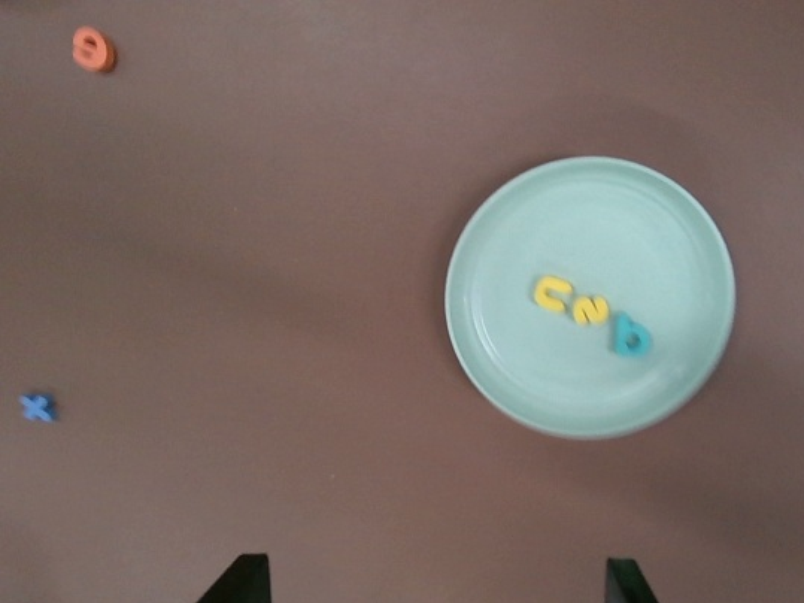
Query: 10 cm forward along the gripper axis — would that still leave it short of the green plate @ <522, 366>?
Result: Yep.
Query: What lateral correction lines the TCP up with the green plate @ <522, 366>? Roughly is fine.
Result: In the left-right direction, the green plate @ <522, 366> is displaced from the claw by 5 cm right.
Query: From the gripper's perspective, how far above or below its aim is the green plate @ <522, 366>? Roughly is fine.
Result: From the hand camera's perspective, the green plate @ <522, 366> is offset from the gripper centerline by 2 cm up.
